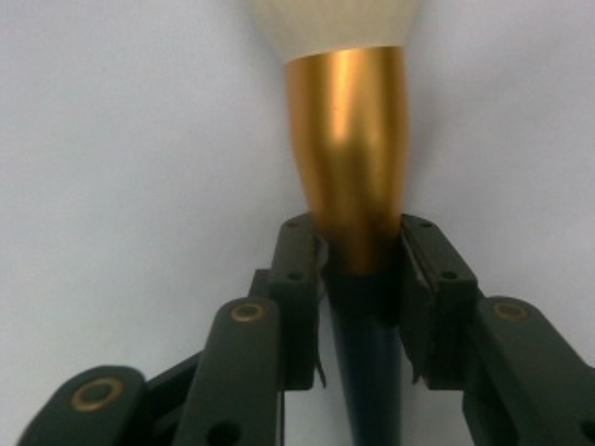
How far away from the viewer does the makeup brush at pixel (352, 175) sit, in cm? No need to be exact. 7 centimeters
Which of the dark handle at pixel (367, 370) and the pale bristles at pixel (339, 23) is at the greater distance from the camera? the dark handle
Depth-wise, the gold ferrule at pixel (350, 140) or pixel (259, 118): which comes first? the gold ferrule at pixel (350, 140)
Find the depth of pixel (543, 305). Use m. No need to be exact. 0.11 meters
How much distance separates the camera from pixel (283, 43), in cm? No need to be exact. 7 centimeters
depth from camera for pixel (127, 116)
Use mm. 100 millimeters
